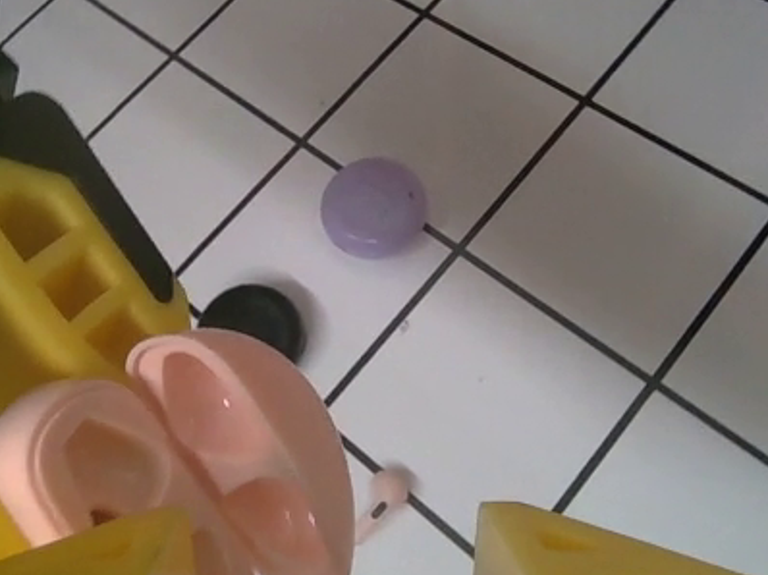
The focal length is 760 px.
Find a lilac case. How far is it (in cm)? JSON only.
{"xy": [375, 207], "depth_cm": 34.5}
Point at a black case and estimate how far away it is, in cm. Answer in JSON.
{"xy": [255, 315], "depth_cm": 33.6}
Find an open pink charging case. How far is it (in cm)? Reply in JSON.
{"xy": [249, 460], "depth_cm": 10.9}
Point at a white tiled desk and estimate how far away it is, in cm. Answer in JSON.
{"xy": [628, 83], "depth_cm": 37.0}
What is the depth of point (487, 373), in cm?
32.6
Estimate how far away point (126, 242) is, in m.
0.122
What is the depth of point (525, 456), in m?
0.309
